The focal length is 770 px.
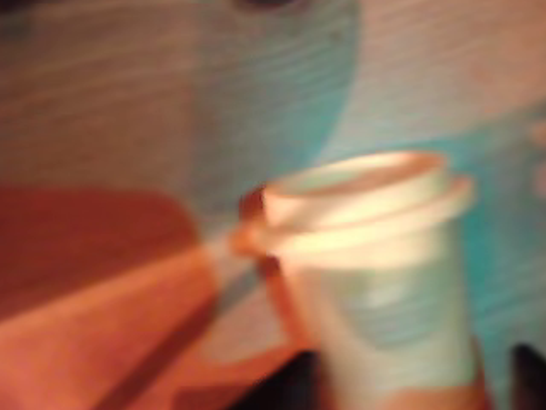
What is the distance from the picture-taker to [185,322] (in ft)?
0.465

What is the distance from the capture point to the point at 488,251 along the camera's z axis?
145 mm

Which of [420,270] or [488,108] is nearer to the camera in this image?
[420,270]

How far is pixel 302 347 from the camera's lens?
143 mm

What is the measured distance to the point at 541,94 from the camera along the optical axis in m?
0.147

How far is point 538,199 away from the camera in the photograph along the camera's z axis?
146mm

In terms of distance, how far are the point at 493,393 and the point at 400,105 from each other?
0.058 m

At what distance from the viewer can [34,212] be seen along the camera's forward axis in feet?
0.464

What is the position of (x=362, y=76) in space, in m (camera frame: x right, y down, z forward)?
(0.017, -0.024, 0.145)

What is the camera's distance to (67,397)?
0.140 meters

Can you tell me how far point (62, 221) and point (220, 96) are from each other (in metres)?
0.035

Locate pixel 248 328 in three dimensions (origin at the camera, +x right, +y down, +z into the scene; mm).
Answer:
(-4, 22, 142)

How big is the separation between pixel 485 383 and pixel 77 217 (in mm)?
80

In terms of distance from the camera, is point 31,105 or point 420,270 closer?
point 420,270

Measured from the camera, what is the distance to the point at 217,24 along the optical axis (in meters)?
0.144

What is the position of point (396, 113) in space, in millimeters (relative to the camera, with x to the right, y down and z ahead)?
(23, -17, 145)

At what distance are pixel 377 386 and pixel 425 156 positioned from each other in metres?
0.045

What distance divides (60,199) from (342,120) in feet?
0.170

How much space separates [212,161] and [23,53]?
37mm

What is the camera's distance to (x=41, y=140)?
0.142 metres
